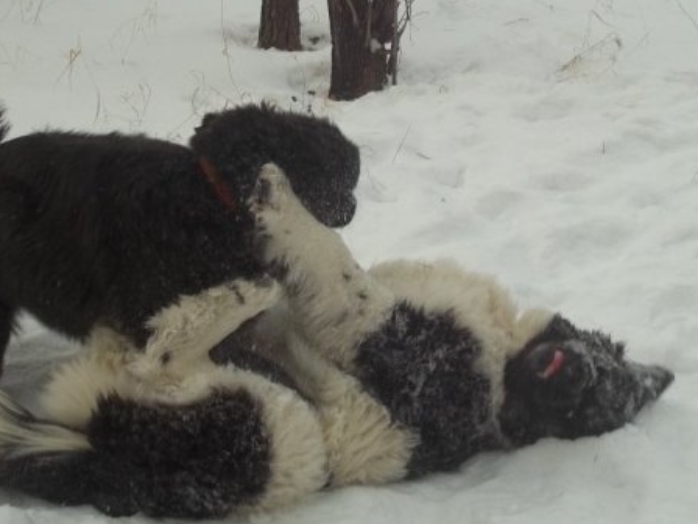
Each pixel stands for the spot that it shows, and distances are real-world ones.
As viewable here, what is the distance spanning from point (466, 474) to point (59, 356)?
1.69 m

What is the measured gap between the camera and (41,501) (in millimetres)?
2585

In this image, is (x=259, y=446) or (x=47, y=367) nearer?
(x=259, y=446)

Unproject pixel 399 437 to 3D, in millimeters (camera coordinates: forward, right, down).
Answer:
(2848, 161, 554)

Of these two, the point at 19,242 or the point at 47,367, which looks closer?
the point at 19,242

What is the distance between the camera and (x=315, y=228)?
2941 mm

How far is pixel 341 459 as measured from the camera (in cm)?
278

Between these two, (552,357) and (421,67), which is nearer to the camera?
(552,357)

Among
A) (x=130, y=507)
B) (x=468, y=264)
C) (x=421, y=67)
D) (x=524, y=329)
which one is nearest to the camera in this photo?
(x=130, y=507)

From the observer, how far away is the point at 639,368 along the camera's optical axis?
301cm

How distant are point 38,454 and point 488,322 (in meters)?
1.52

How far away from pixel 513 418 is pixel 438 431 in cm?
28

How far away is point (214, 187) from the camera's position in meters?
2.81

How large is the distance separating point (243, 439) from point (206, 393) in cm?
18

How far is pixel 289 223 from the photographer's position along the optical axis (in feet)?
9.41

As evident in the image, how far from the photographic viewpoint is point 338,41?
20.6 feet

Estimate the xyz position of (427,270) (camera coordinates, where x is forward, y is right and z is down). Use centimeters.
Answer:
(336, 30, 3)

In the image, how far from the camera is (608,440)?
2905mm

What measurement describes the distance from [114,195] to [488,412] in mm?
1397

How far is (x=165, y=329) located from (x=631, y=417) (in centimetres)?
155

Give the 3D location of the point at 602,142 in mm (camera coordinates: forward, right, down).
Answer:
(5234, 1506, -708)

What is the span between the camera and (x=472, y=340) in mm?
3053

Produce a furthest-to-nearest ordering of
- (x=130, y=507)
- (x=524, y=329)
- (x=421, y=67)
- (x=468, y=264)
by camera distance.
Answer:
(x=421, y=67)
(x=468, y=264)
(x=524, y=329)
(x=130, y=507)
